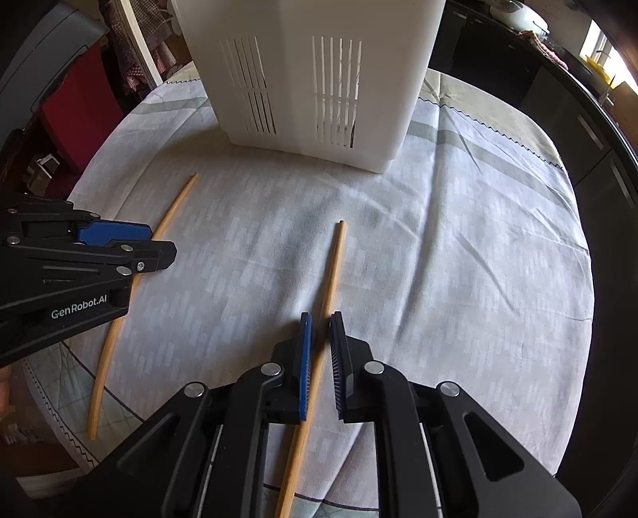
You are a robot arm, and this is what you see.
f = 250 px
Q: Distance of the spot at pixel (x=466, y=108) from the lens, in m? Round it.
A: 0.20 meters
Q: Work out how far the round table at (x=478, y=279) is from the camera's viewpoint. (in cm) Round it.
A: 13 centimeters
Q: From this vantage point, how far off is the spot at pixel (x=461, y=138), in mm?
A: 177 millimeters
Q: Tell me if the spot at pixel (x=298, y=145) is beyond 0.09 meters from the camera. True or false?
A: true
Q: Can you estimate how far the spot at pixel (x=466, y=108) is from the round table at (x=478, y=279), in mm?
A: 207 millimeters
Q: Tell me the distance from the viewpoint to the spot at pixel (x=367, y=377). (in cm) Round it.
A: 7 centimeters
